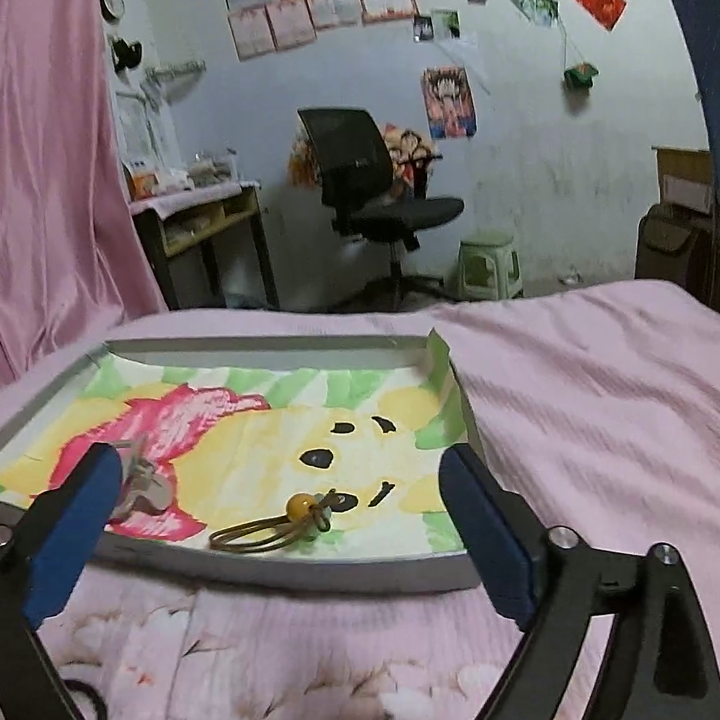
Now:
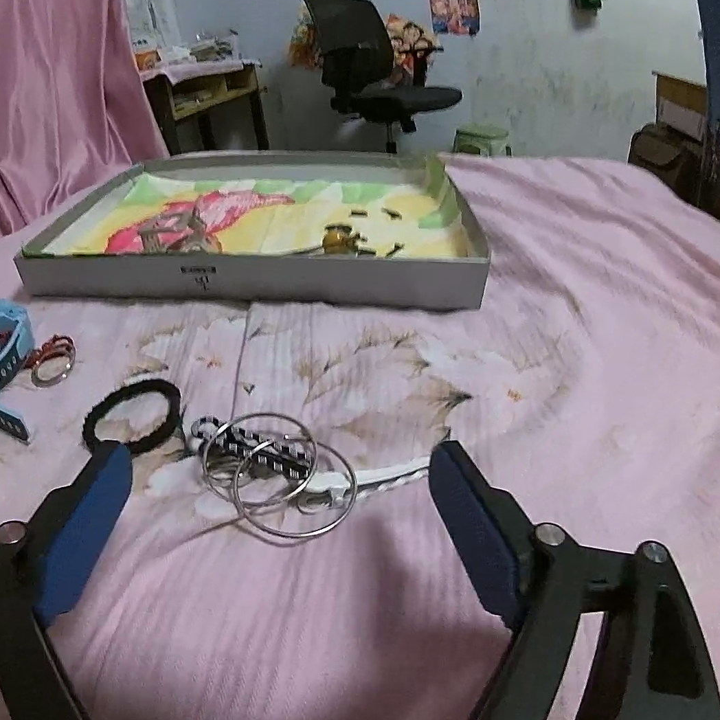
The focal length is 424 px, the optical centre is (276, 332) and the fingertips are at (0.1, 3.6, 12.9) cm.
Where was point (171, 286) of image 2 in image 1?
[110, 558]
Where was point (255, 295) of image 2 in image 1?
[205, 576]
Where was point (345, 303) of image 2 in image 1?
[309, 593]
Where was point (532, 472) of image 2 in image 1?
out of view
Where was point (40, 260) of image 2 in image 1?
out of view
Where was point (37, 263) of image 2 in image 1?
out of view
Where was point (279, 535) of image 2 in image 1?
out of view
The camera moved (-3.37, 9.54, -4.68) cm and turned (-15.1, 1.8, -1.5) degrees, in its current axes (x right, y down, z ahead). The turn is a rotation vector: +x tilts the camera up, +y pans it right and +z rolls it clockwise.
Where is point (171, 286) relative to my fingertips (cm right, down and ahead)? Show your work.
Same point in image 1: (110, 558)
Lens distortion: too large to triangulate
Estimated depth: about 26.5 cm
Right of the camera: about -6.8 cm
Down from the camera: about -3.0 cm
Offset = (right, down, depth) - fingertips = (-6.8, -3.0, 26.5) - (0.1, 3.6, 12.9) = (-6.9, -6.6, 13.6) cm
Would the fingertips close on that exact spot? no
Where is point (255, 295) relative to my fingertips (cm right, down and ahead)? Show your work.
Same point in image 1: (205, 576)
Lens distortion: too large to triangulate
Estimated depth: about 25.8 cm
Right of the camera = (x - centre x) * depth / focal length = (255 - 276) * 25.8 / 424 = -1.3 cm
Down from the camera = (y - centre y) * depth / focal length = (295 - 332) * 25.8 / 424 = -2.3 cm
Offset = (right, down, depth) - fingertips = (-1.3, -2.3, 25.8) - (0.1, 3.6, 12.9) = (-1.4, -5.9, 12.9) cm
Would the fingertips close on that exact spot? no
